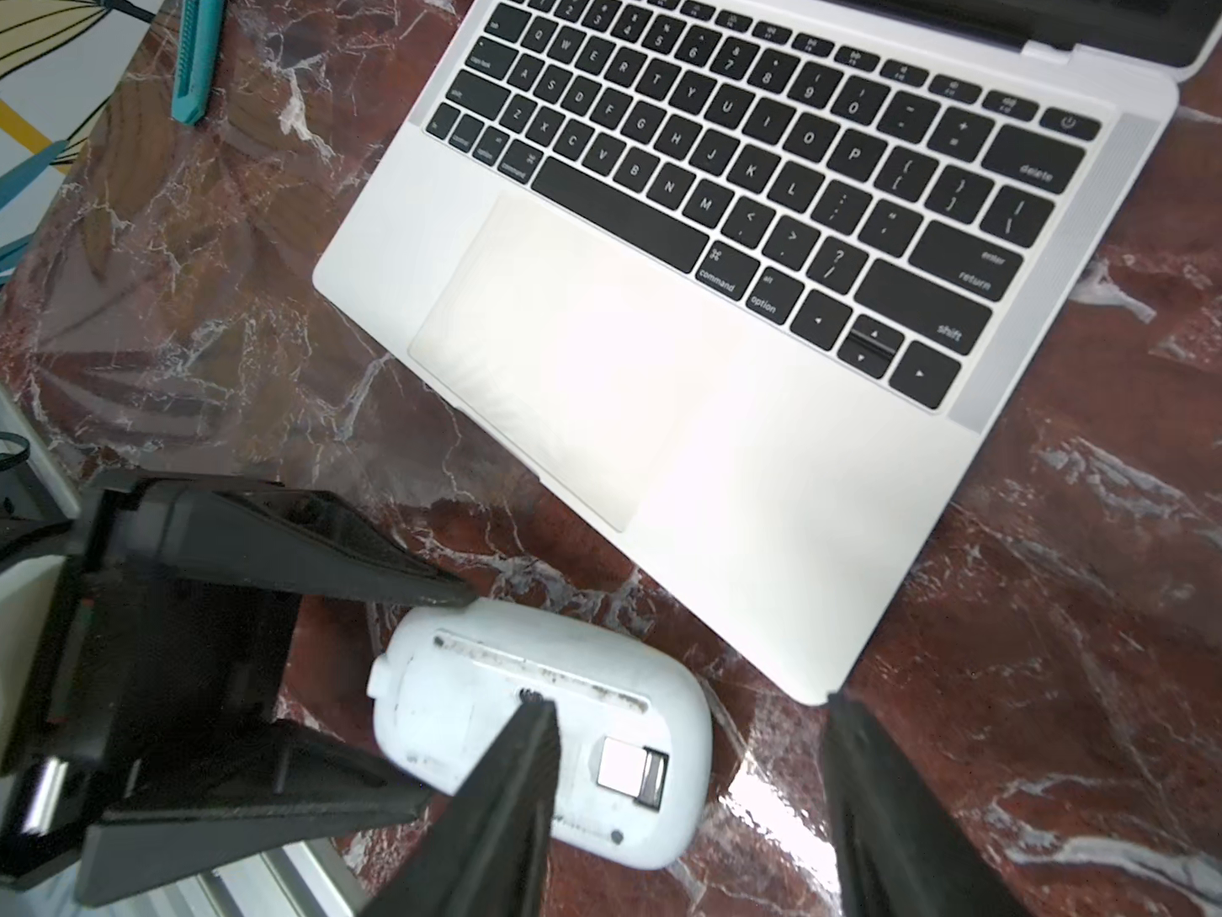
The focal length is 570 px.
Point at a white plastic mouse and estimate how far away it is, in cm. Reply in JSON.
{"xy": [469, 659], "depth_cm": 17.3}
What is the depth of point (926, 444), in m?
0.176
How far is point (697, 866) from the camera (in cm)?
18.1
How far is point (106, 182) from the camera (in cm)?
40.8
